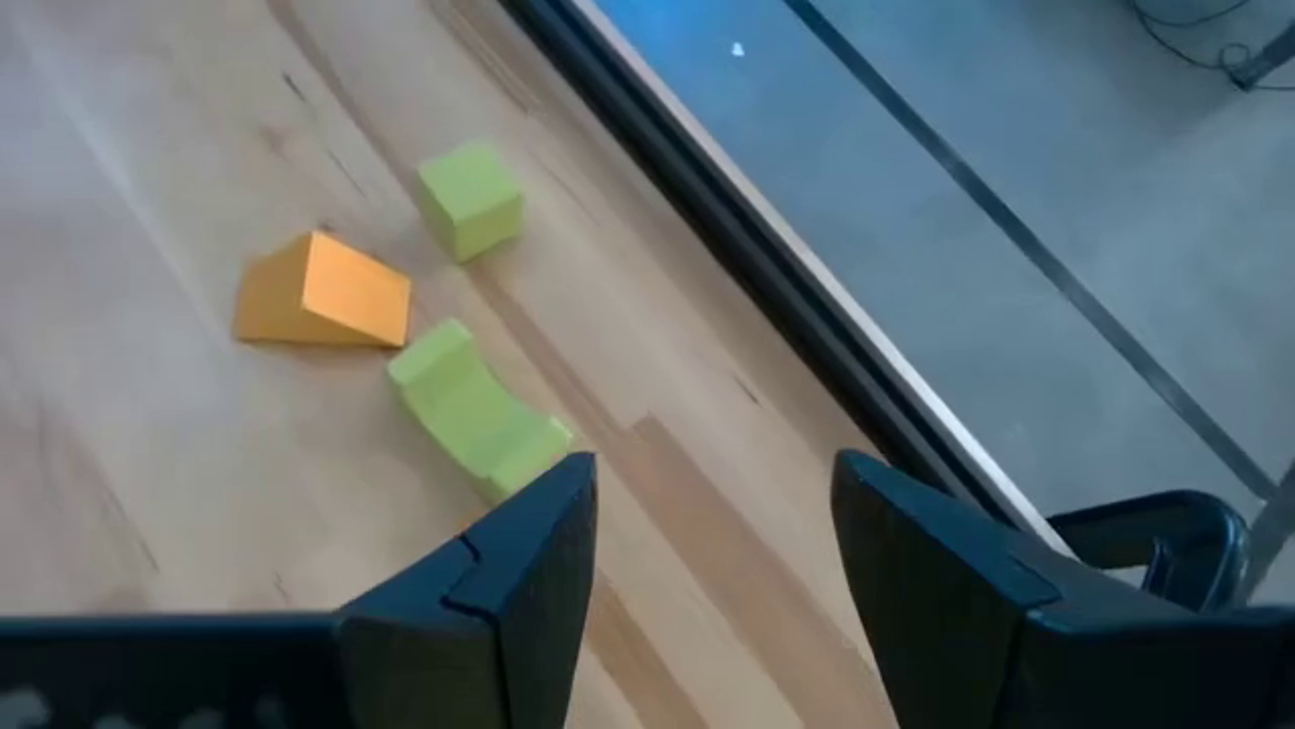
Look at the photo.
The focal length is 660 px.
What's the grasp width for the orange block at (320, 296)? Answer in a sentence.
The orange block at (320, 296) has a width of 37mm.
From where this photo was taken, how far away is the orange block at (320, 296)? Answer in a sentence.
The z-distance from the camera to the orange block at (320, 296) is 219mm.
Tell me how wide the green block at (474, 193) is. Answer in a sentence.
To fit around the green block at (474, 193), the fingers should spread 35mm.
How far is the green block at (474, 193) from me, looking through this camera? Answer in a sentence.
The range from the camera to the green block at (474, 193) is 246mm.
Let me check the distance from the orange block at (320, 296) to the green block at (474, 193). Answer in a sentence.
The real-world distance between the orange block at (320, 296) and the green block at (474, 193) is approximately 66mm.
